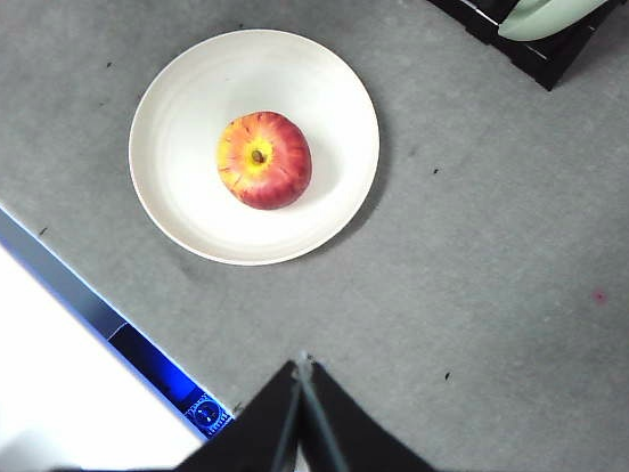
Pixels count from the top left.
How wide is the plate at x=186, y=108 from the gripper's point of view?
20.0 cm
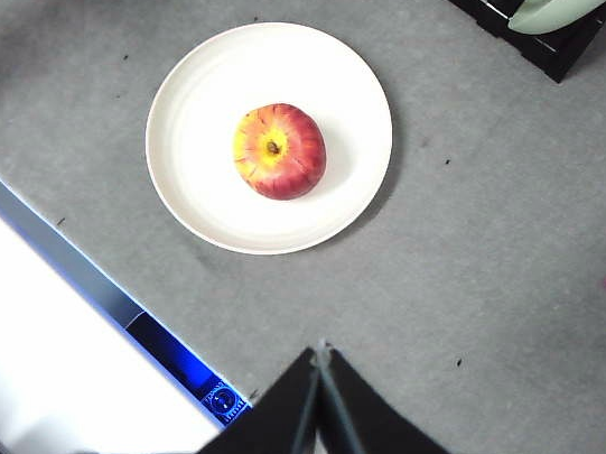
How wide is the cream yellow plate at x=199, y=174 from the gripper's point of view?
20.1 cm
